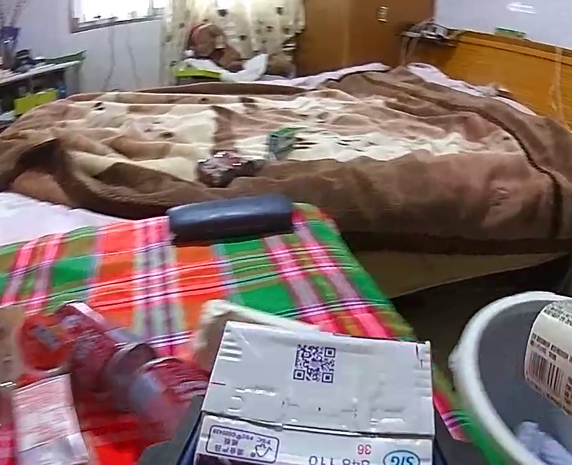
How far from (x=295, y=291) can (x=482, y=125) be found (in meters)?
1.017

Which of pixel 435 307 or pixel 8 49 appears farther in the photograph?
pixel 8 49

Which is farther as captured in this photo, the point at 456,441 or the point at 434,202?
the point at 434,202

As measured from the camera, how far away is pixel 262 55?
258.0 centimetres

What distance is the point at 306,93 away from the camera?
5.773ft

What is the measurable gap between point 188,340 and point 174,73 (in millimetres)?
2502

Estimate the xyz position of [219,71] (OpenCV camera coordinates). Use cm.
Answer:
(-40.5, -98.2, 241.5)

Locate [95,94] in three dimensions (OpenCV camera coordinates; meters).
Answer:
(-0.814, -0.614, 1.628)

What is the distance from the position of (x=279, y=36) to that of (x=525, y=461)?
283.0cm

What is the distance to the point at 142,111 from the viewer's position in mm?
1429

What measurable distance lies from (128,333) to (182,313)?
0.297 ft

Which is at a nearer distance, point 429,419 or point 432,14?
point 429,419

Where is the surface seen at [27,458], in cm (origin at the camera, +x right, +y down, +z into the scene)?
(-13.4, 10.6, 16.1)

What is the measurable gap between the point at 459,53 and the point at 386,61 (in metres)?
0.426

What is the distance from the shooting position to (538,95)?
55.71 inches

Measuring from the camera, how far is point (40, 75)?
2.039 m

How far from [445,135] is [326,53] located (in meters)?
1.381

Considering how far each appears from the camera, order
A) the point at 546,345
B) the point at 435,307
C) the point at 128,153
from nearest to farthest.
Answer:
the point at 546,345, the point at 128,153, the point at 435,307

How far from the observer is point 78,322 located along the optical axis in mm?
262

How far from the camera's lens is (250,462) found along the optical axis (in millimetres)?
75

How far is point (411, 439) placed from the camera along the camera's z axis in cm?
7.8

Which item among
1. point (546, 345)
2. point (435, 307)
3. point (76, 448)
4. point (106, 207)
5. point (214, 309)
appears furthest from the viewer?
point (435, 307)

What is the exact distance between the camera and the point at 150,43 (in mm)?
2470
